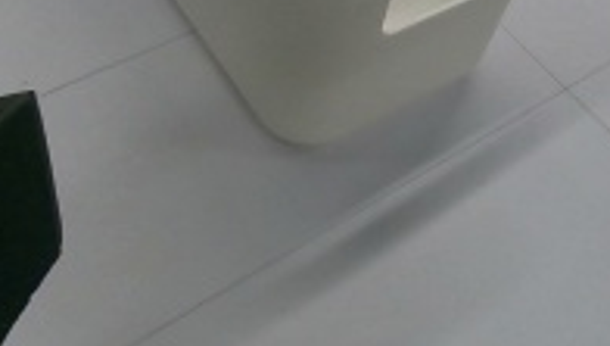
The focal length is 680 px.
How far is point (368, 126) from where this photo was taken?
23.1 centimetres

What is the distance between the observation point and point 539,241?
0.692 feet

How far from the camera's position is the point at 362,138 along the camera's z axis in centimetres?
22.8

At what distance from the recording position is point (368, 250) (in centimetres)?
20.7

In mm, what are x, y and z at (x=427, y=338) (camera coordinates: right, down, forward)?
(36, 48, 193)

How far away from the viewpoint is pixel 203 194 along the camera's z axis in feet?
0.701

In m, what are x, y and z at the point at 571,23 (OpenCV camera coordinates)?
(0.105, -0.059, 0.262)

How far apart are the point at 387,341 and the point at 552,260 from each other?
6.0cm

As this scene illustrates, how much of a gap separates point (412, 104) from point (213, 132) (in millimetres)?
70

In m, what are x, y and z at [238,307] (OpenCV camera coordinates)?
(-0.019, 0.038, 0.195)

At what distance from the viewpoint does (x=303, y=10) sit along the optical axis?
16.4 centimetres

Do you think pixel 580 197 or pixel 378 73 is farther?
pixel 580 197

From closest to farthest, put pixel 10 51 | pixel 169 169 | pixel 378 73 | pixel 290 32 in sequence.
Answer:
pixel 290 32 < pixel 378 73 < pixel 169 169 < pixel 10 51

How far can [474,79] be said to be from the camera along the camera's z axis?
0.800ft

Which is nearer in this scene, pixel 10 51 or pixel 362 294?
pixel 362 294

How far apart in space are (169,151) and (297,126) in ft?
0.142

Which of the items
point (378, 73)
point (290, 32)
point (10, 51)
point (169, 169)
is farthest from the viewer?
point (10, 51)

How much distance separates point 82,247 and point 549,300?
5.53 inches

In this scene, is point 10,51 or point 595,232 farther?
point 10,51

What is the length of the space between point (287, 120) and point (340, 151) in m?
0.025

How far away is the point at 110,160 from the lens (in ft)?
0.718

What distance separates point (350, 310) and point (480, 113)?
8.7 cm

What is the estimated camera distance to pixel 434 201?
21.7cm
